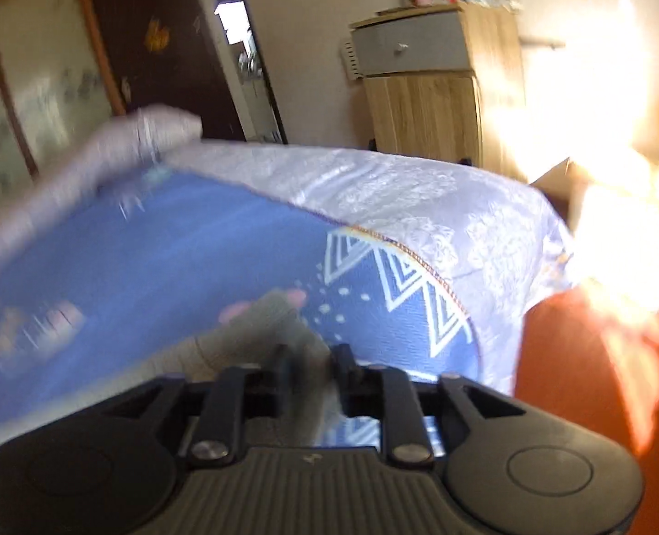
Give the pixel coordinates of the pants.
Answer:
[270, 316]

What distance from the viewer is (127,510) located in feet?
0.12

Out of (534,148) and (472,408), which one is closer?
(472,408)

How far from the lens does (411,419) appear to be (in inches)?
2.68

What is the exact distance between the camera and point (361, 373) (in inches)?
3.89

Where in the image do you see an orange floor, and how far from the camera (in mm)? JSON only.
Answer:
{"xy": [592, 389], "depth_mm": 535}

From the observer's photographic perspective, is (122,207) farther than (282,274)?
Yes

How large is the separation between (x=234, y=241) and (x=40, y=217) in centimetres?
75.6

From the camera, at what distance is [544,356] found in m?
0.64

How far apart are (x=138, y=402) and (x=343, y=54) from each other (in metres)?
1.58

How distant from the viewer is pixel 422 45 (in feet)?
2.32

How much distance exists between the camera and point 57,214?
0.68 metres

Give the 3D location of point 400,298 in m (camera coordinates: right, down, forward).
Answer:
(0.040, 0.017, 0.190)

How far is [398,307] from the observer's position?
18.7 cm

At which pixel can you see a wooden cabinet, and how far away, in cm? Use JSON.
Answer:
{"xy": [435, 87], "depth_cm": 76.1}

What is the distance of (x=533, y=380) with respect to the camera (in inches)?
23.99

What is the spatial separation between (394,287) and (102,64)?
2.28 meters

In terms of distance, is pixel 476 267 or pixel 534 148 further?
pixel 534 148

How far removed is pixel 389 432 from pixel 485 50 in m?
0.95

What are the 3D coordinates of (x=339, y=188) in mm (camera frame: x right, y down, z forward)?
(10, -79, 335)
